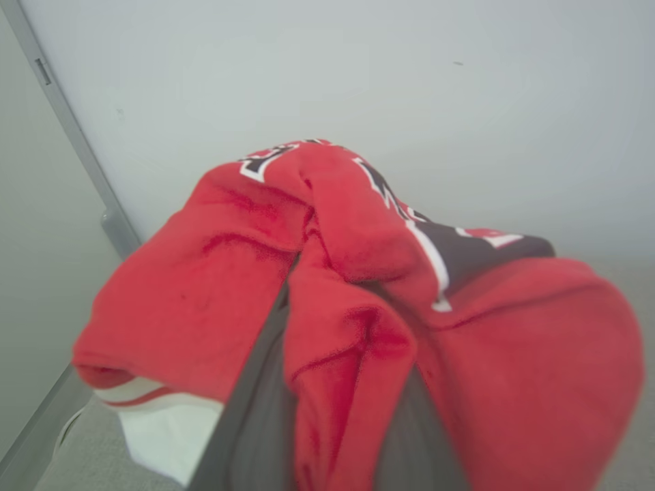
Question: How much is the distance from the spot at pixel column 162, row 90 to the spot at pixel column 83, row 275, in inches?
Answer: 14.8 inches

Question: How much more distant from the viewpoint is the spot at pixel column 162, row 90 than the spot at pixel column 343, row 66, in inches?
Answer: 3.6 inches

Question: how far past the spot at pixel column 378, row 56 is the spot at pixel column 125, row 224, depth-wise
Report lengths in inches.
Answer: 11.9 inches

Question: Is the spot at pixel column 83, row 275 at less than 10 inches from the camera? (Y/N)
Answer: N

